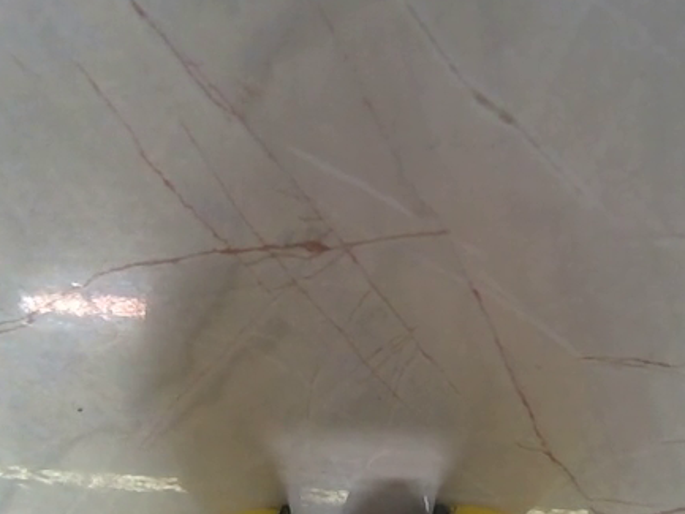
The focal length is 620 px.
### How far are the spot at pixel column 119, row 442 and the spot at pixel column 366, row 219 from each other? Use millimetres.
46

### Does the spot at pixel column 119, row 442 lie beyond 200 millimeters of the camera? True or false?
false

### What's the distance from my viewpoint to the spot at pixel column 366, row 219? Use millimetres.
67

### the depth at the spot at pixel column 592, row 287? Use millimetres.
70

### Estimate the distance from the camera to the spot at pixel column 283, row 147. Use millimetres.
64

